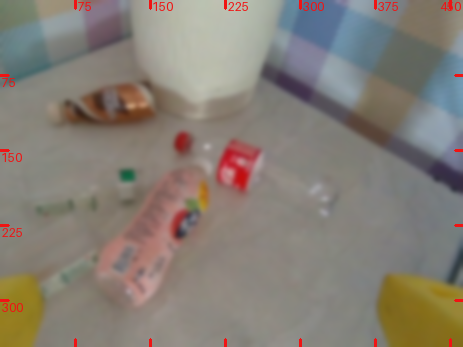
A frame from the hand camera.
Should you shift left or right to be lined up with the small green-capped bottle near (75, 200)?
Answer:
left
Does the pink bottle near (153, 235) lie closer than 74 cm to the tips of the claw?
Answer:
yes
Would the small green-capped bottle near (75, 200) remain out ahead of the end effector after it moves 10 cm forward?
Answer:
yes
